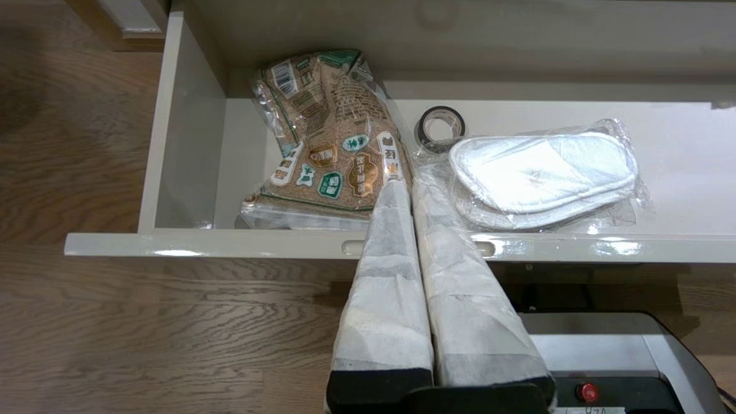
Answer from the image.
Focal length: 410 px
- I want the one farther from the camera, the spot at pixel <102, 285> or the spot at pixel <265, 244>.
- The spot at pixel <102, 285>.
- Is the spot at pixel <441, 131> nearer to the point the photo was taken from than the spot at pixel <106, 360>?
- Yes.
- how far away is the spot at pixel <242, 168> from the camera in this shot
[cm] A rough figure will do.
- 58 cm.
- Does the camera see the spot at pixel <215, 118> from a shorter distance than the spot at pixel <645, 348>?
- Yes.
